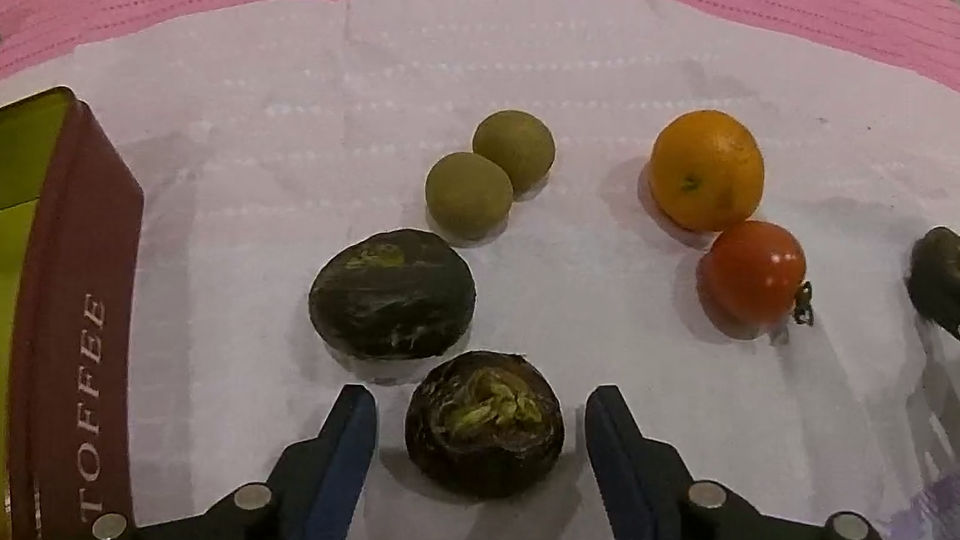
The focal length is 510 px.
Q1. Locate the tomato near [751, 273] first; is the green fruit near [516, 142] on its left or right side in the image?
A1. left

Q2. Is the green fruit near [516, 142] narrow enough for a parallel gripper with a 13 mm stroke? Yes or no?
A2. no

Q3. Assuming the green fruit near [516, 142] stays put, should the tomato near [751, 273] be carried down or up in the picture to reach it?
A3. up

